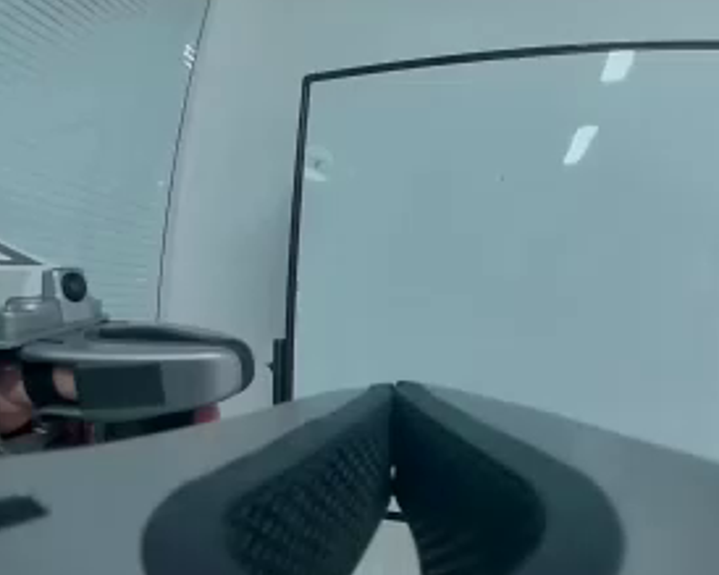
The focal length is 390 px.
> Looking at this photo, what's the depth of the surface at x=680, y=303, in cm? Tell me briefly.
Depth: 57.4 cm.
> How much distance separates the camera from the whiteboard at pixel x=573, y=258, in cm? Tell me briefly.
About 63.6 cm from the camera.
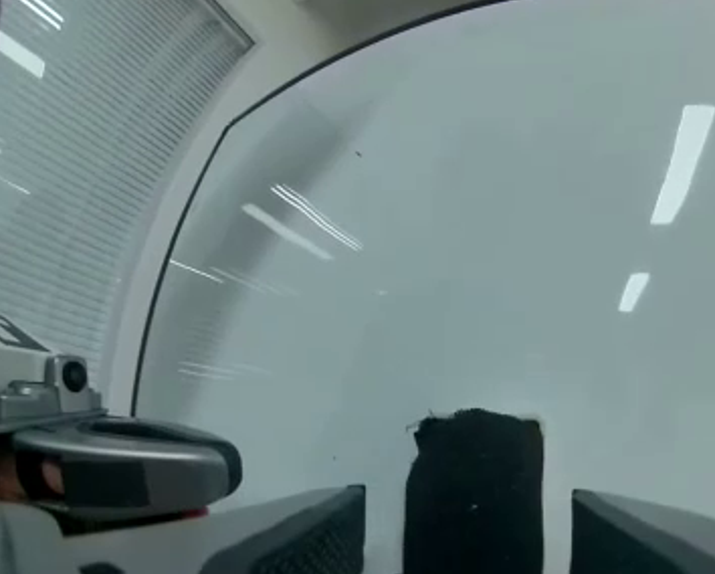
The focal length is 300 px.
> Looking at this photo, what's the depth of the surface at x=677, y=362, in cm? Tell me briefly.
Depth: 8.5 cm.
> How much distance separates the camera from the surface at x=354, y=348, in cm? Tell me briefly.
About 20.7 cm from the camera.
